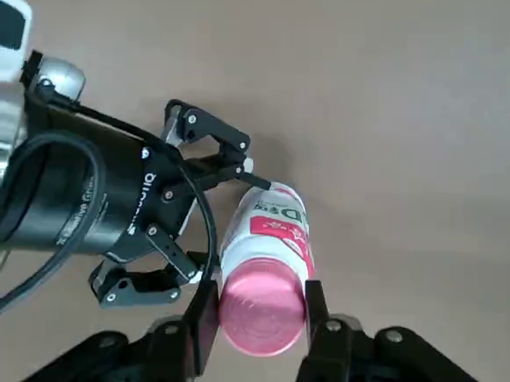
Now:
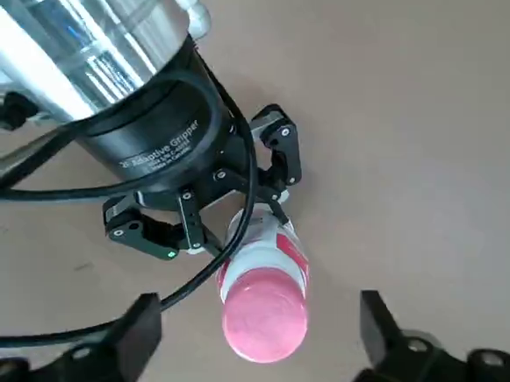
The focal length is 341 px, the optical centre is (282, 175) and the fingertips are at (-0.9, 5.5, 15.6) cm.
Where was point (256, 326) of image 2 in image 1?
[255, 323]
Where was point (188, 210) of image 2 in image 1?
[162, 244]
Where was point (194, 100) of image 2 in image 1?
[75, 151]
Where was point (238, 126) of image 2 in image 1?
[152, 145]
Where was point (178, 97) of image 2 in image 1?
[58, 157]
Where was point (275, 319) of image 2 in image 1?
[269, 310]
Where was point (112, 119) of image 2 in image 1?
[11, 211]
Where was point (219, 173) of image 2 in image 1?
[166, 194]
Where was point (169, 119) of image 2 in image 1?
[68, 177]
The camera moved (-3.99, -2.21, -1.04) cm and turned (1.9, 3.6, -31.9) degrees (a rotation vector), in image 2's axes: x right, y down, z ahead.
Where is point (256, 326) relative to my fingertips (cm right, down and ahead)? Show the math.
Same point in image 1: (255, 323)
Lens distortion: small
Without the rotation = (255, 323) rotated by (-1.9, -3.6, 31.9) degrees = (154, 294)
Parallax in x = 154 - 256 = -102 px
Pixels from centre = 154 - 282 = -128 px
Depth = (focal length × move right - pixels from centre × move ahead) / parallax = (341 × (-3.99) - (-128) × (-1.04)) / (-102) = (-1360.59 - 133.12) / (-102) = -1493.71 / (-102) = 14.6 cm
Right of the camera = (x - centre x) × depth / focal length = (256 - 282) × 14.6 / 341 = -1.1 cm
Down from the camera = (y - centre y) × depth / focal length = (326 - 175) × 14.6 / 341 = 6.5 cm
From the fingertips = (right, down, depth) - fingertips = (-1.1, 6.5, 14.6) - (-0.9, 5.5, 15.6) = (-0.2, 1.0, -1.0) cm
Would the fingertips close on that exact spot? yes
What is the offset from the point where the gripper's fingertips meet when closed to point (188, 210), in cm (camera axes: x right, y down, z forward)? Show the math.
Same point in image 1: (162, 244)
Lens distortion: small
Without the rotation = (162, 244) rotated by (-1.9, -3.6, 31.9) degrees = (116, 175)
Parallax in x = 116 - 188 = -72 px
Pixels from centre = 116 - 282 = -166 px
Depth = (focal length × move right - pixels from centre × move ahead) / parallax = (341 × (-3.99) - (-166) × (-1.04)) / (-72) = (-1360.59 - 172.64) / (-72) = -1533.23 / (-72) = 21.3 cm
Right of the camera = (x - centre x) × depth / focal length = (188 - 282) × 21.3 / 341 = -5.9 cm
Down from the camera = (y - centre y) × depth / focal length = (210 - 175) × 21.3 / 341 = 2.2 cm
From the fingertips = (right, down, depth) - fingertips = (-5.9, 2.2, 21.3) - (-0.9, 5.5, 15.6) = (-5.0, -3.3, 5.7) cm
Would the fingertips close on that exact spot? no
